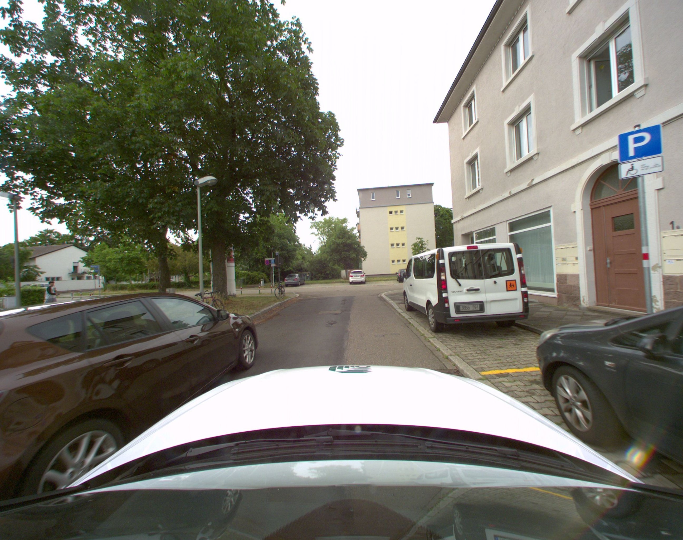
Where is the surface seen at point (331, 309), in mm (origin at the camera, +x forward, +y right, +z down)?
(10423, -615, 1643)

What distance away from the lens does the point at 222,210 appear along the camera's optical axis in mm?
11357

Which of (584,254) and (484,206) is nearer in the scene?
(584,254)

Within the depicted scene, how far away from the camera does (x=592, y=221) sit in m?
6.52

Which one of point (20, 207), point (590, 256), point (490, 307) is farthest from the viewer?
point (20, 207)

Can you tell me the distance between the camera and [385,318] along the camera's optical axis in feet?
26.9

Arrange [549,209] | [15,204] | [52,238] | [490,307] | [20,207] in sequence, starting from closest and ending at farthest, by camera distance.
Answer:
[490,307], [549,209], [15,204], [20,207], [52,238]

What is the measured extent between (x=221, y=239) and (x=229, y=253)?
3873 millimetres

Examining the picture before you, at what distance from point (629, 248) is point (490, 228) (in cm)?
546

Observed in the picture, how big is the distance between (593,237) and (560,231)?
84cm

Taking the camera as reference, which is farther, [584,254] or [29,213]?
[29,213]

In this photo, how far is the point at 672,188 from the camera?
4.74 metres

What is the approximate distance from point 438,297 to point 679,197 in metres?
4.53

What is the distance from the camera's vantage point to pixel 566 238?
7089mm

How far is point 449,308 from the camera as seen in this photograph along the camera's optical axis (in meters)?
5.41

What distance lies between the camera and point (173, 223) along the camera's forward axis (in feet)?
28.0

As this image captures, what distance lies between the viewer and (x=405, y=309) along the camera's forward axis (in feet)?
30.7

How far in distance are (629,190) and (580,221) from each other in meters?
1.13

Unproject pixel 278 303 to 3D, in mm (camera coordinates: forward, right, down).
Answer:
(13325, -3519, 1773)

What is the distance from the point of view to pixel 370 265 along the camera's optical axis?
43.9 metres

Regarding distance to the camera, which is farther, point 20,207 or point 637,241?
point 20,207

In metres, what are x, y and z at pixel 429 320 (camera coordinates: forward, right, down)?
(6.26, 2.03, 1.25)

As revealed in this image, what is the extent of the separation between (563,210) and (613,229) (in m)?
1.18
